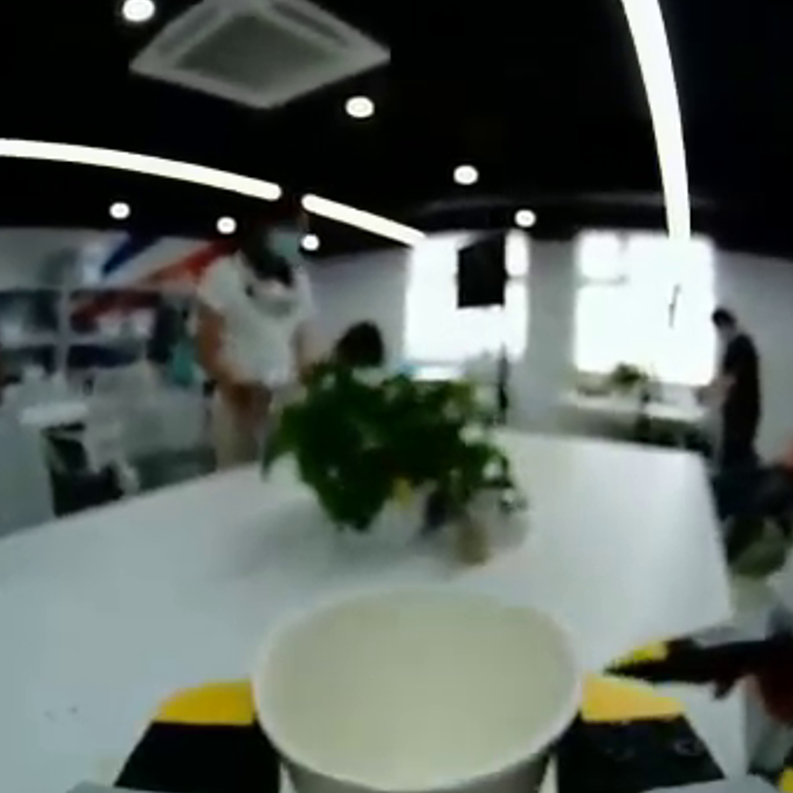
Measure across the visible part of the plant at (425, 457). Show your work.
True size ≈ 39.3 cm
Opposite edges: (272, 436), (511, 470)
Size in the image = √((511 − 272)² + (470 − 436)²) = 241 px
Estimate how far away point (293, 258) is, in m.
1.523
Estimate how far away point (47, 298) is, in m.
3.756
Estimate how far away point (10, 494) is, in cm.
81.0
